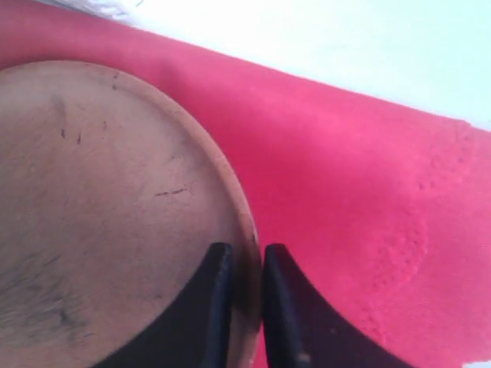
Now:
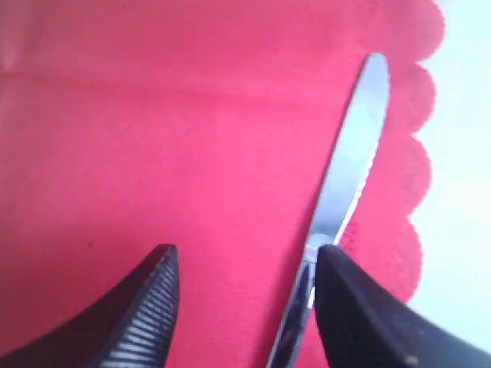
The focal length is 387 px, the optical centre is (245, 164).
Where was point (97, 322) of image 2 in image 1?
on the gripper
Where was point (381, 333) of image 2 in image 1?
on the gripper
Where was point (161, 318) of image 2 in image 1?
on the gripper
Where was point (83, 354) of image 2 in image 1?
on the gripper
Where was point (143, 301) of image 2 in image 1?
on the gripper
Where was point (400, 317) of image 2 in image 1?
on the gripper
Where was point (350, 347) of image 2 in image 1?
on the gripper
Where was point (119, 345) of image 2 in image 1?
on the gripper
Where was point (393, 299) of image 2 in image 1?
on the gripper
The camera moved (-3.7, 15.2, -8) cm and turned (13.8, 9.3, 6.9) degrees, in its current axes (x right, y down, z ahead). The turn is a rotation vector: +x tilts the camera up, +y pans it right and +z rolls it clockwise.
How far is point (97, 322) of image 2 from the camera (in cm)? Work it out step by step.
Same point in image 1: it moves with the camera, so can't triangulate
Depth by eye ≈ 7.4 cm
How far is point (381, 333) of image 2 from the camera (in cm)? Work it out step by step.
Same point in image 1: it moves with the camera, so can't triangulate
Depth by eye ≈ 7.2 cm
